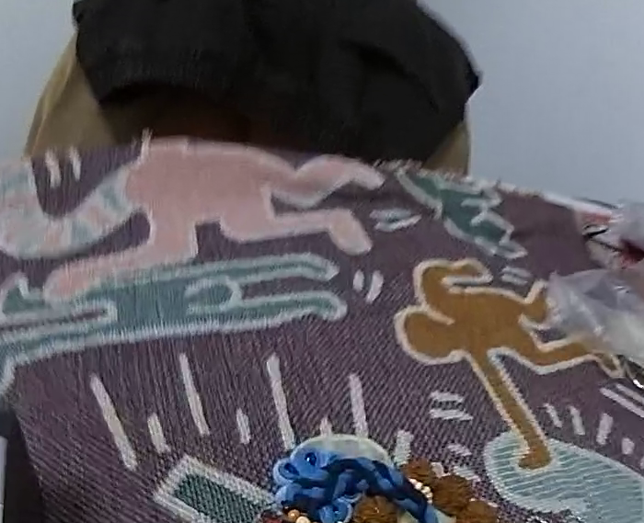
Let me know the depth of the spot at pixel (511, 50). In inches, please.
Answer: Approximately 50.4 inches
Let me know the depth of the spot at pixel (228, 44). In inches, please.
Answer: Approximately 23.1 inches
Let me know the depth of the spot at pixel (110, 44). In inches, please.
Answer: Approximately 21.0 inches
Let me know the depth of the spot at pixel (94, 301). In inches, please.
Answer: Approximately 12.6 inches
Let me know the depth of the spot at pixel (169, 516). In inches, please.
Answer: Approximately 8.6 inches
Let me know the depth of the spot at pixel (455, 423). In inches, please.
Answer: Approximately 11.7 inches
